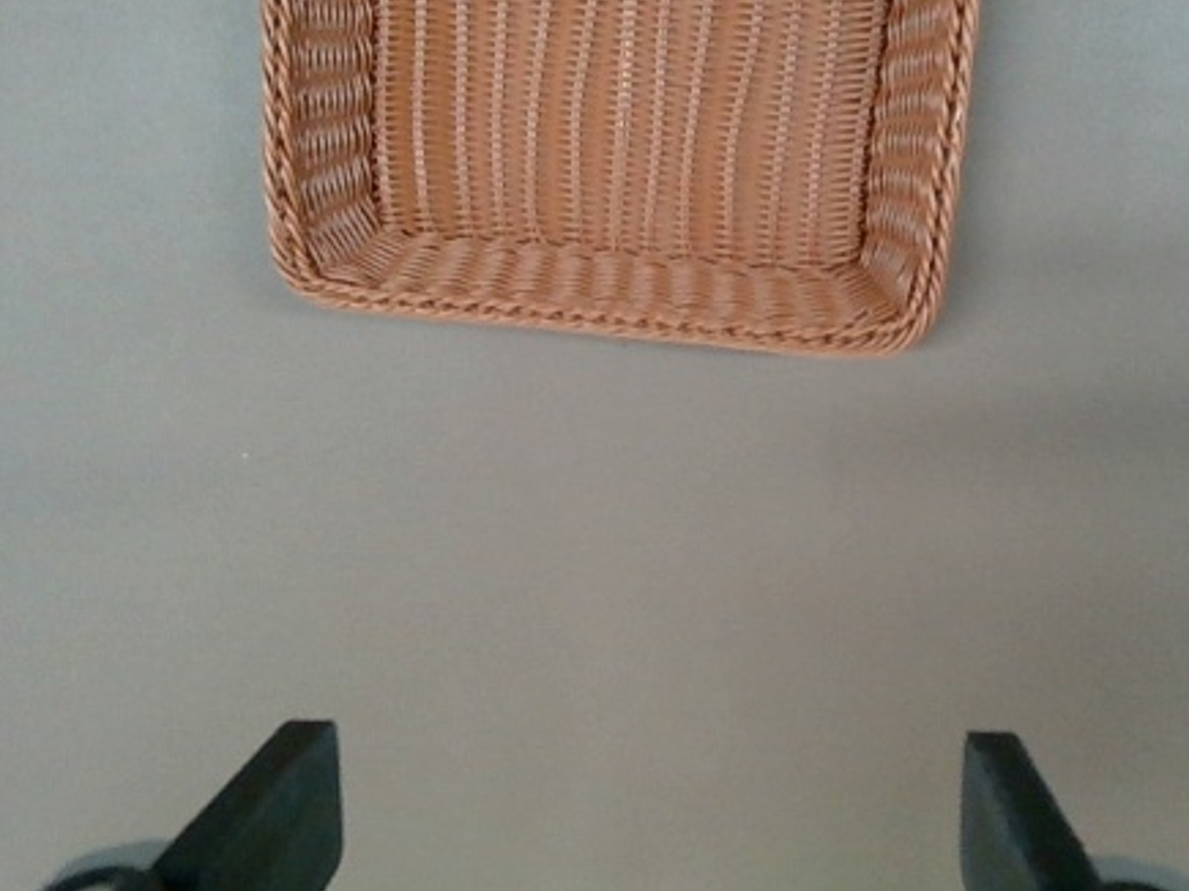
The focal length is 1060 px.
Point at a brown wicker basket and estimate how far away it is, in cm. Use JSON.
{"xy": [616, 75], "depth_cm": 57.2}
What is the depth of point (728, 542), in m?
0.63
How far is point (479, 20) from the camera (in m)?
0.57
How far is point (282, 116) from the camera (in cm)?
52.2
